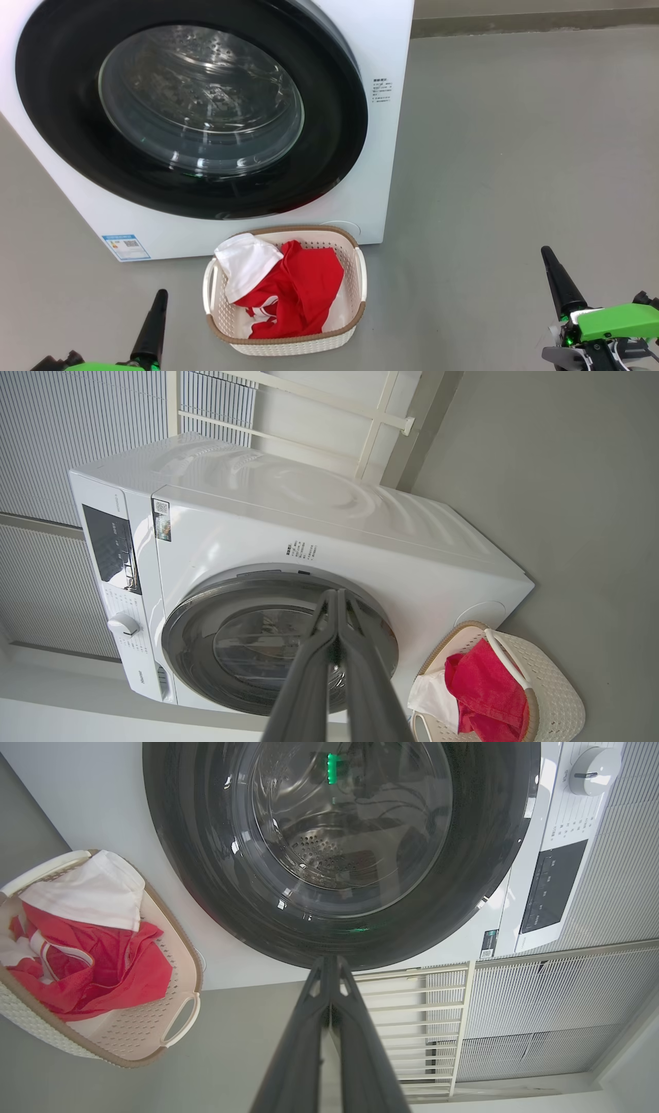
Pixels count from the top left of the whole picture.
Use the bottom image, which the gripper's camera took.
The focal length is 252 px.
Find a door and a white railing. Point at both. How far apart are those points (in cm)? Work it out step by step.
Door: at (205, 876), depth ≈ 38.9 cm
White railing: at (411, 1009), depth ≈ 208.2 cm
Offset across the image ≈ 109.6 cm
Depth offset = 208.2 - 38.9 = 169.3 cm
Straight-line distance = √(offset across the image² + depth offset²) = √(109.6² + 169.3²) = 201.7 cm
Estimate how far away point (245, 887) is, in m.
0.41
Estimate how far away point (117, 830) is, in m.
0.38
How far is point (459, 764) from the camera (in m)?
0.30
